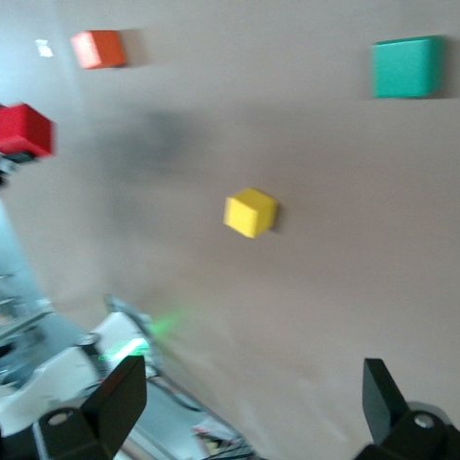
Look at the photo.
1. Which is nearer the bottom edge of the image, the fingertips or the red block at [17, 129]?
the fingertips
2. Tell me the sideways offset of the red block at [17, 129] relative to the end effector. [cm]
left by 30.3 cm
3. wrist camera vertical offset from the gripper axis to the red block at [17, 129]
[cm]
up by 14.8 cm
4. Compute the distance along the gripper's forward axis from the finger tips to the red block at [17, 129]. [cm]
approx. 29.6 cm
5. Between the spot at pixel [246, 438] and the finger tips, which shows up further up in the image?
the finger tips
